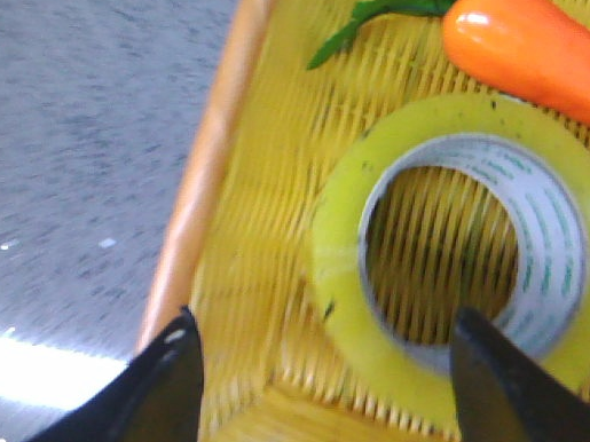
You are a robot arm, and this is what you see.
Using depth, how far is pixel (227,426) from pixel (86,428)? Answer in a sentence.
The distance is about 136mm.
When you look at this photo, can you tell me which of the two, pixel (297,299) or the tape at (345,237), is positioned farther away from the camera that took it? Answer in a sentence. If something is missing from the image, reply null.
It's pixel (297,299).
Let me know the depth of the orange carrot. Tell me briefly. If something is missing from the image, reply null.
Looks like 224mm.
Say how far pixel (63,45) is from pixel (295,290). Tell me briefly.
About 152mm, straight-line.
